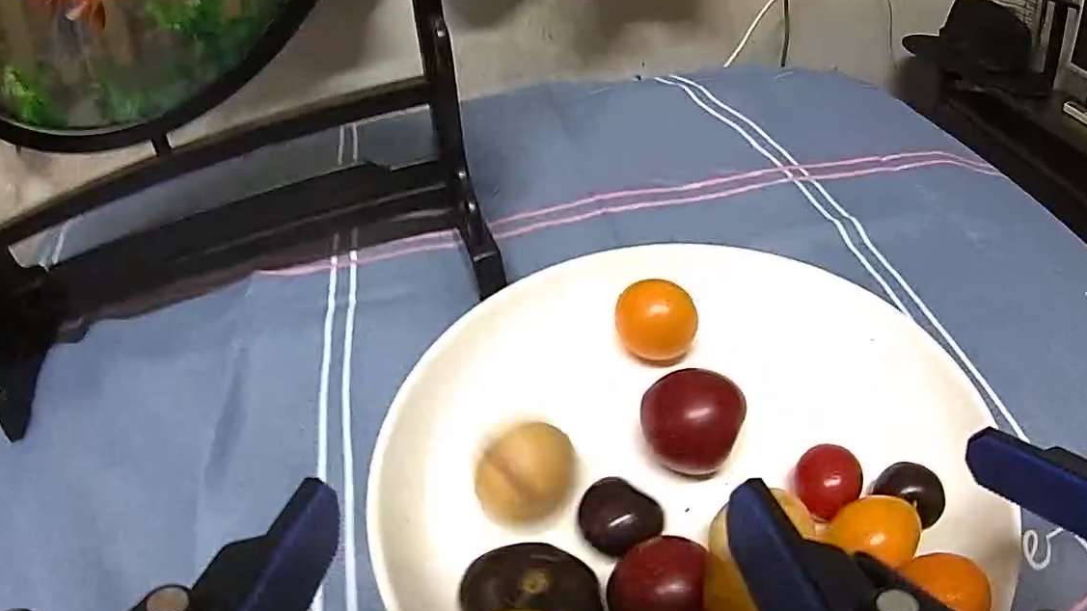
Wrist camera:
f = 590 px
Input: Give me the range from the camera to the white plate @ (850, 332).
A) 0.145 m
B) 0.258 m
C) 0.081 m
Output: B
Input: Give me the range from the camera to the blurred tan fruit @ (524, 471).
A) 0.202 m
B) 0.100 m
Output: A
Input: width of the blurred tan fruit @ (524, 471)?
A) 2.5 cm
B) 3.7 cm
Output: B
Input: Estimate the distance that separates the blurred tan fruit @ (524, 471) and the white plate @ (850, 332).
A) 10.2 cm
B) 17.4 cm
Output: B
